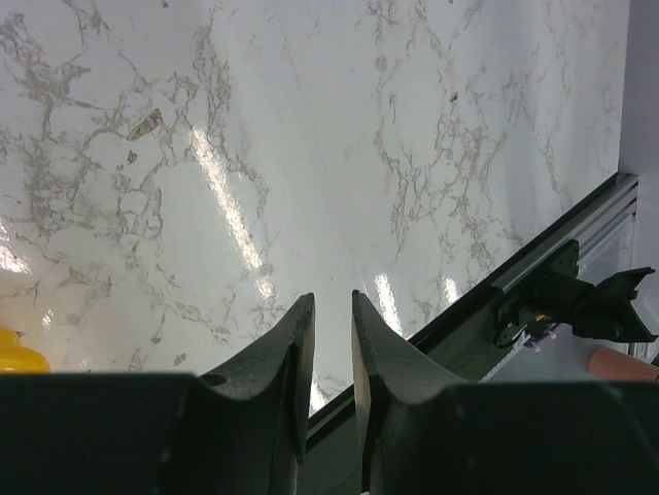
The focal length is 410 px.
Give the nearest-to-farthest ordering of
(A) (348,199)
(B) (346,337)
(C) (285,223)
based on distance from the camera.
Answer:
1. (C) (285,223)
2. (A) (348,199)
3. (B) (346,337)

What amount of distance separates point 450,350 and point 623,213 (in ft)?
1.465

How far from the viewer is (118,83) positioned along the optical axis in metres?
0.235

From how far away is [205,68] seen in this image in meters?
0.259

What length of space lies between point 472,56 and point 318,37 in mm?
176

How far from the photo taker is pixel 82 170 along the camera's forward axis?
0.237 m

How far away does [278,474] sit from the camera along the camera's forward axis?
6.9 cm

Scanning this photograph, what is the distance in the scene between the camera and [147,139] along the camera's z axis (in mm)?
252

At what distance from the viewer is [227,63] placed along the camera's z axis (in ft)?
0.873

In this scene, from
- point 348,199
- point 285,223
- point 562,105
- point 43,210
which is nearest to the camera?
point 43,210

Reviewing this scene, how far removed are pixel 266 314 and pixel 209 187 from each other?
0.378ft

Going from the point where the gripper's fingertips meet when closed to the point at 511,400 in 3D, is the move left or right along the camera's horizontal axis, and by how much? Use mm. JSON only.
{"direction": "right", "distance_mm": 16}

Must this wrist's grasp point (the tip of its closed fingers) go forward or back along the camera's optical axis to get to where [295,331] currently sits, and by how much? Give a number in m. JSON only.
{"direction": "back", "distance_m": 0.046}

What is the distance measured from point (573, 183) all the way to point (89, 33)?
58.8 centimetres

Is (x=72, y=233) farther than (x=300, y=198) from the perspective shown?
No

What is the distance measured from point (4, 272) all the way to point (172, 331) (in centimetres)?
10.7

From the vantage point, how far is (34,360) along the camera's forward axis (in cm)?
19.7

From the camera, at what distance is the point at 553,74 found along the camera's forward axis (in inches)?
18.66

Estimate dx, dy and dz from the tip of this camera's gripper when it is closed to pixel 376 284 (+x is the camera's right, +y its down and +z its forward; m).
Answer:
(0.042, 0.016, 0.250)

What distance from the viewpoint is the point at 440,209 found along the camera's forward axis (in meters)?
0.424

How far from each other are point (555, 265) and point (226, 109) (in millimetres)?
515

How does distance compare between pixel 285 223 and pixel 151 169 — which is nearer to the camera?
pixel 151 169

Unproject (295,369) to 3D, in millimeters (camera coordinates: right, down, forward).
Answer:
(-8, 23, 79)

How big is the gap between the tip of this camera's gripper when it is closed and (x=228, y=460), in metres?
0.107

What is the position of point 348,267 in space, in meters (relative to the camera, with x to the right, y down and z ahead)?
(0.012, 0.017, 0.373)

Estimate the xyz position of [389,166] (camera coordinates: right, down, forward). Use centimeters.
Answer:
(4.9, -7.5, 36.9)
